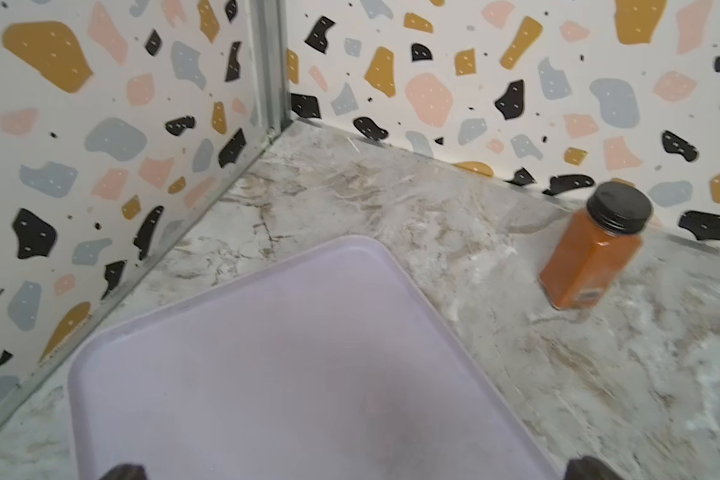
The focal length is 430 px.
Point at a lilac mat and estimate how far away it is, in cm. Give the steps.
Location: (302, 404)
Edge pixels: (72, 420), (517, 420)
Size in the image = 517 - 72 = 445 px
Real size: about 30.6 cm
Distance = focal length * real size / size in the image = 430 * 30.6 / 445 = 29.6 cm
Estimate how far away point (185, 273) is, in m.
0.38
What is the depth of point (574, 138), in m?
0.45
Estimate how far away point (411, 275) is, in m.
0.39
